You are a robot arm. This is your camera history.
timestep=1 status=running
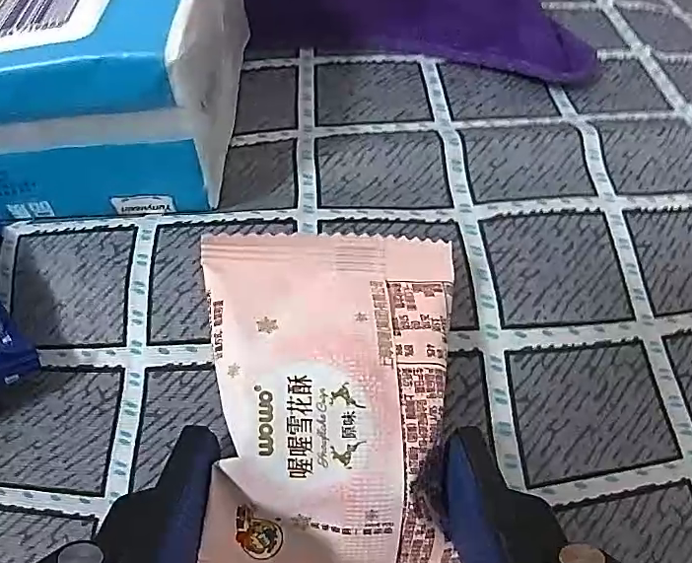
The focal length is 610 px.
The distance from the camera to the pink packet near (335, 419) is 109 millimetres.
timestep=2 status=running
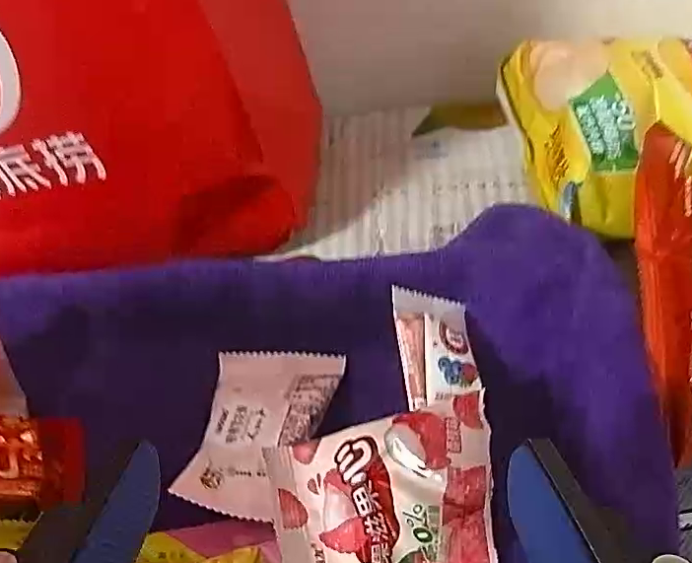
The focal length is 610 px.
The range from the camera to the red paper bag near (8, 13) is 168 millimetres.
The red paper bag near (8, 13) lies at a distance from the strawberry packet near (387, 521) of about 205 millimetres.
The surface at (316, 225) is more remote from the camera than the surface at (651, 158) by 90 millimetres.
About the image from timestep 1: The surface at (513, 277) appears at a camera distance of 148 millimetres.
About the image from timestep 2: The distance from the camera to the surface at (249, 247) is 282 millimetres.
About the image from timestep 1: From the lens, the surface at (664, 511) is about 108 millimetres away.
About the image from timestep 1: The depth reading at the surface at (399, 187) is 167 millimetres.
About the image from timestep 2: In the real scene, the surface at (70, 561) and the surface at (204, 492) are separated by 137 millimetres, point to point.
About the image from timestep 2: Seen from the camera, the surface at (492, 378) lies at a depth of 218 millimetres.
